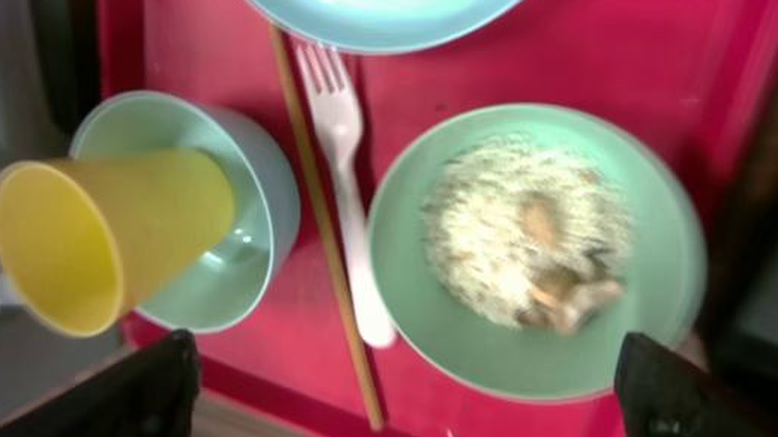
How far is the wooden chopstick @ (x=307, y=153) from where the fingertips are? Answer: About 6.4 in.
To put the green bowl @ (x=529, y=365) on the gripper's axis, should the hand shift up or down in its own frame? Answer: Down.
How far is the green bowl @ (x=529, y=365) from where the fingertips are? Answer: About 5.2 in.
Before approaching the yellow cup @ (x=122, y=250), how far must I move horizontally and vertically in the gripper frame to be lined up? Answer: 4.3 in left, 1.2 in down.
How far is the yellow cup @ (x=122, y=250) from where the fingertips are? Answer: About 5.6 in.
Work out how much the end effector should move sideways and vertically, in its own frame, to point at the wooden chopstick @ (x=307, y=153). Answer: 2.0 in left, 0.8 in down.
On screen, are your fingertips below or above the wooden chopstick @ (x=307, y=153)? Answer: Below.
